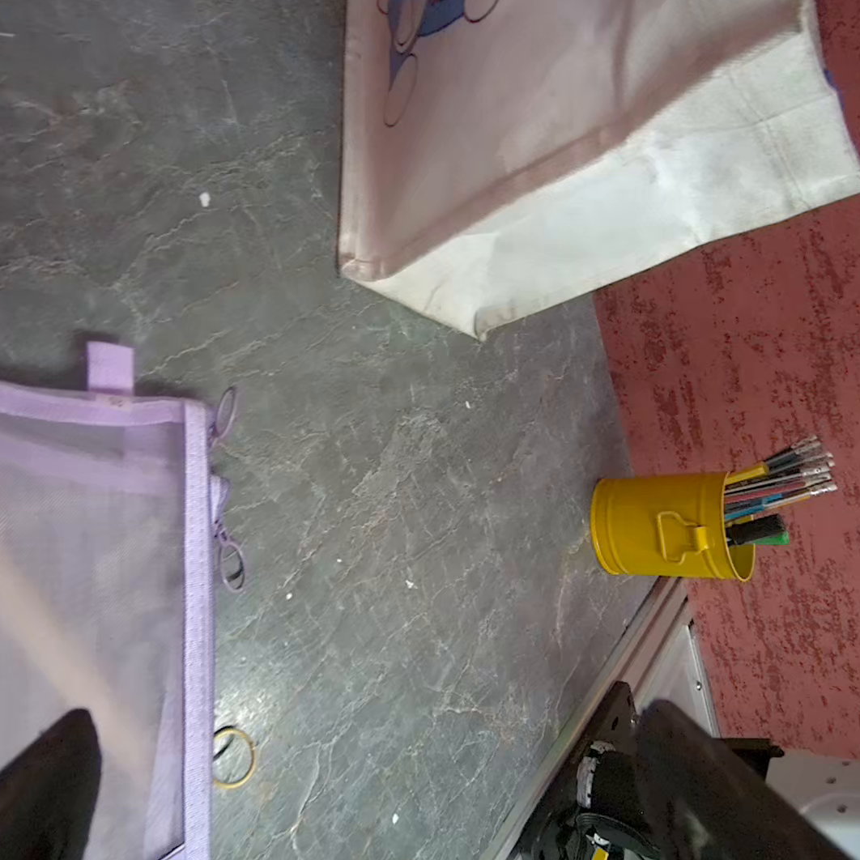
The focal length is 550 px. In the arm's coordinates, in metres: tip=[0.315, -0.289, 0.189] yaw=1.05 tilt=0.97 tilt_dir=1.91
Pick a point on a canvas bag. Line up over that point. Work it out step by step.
Canvas bag: pixel (594, 108)
Spot straight below the gripper: (69, 626)
Offset right in the picture ~ 0.145 m
Offset up in the picture ~ 0.206 m
Picture right, in the arm's axes = (cos(yaw), sin(yaw)) = (cos(1.05), sin(1.05)) = (0.498, 0.867)
Picture up, in the arm's axes = (-sin(yaw), cos(yaw)) = (-0.867, 0.498)
Move = offset right * picture right + offset up * picture up = 0.145 * (0.498, 0.867) + 0.206 * (-0.867, 0.498) = (-0.106, 0.228) m
Goal = tip + move = (0.315, -0.289) + (-0.106, 0.228) = (0.209, -0.061) m
Distance to move = sqrt((-0.106)**2 + 0.228**2) = 0.251 m
Lined up before the move (within 0.02 m)? 0.251 >= 0.02, so no
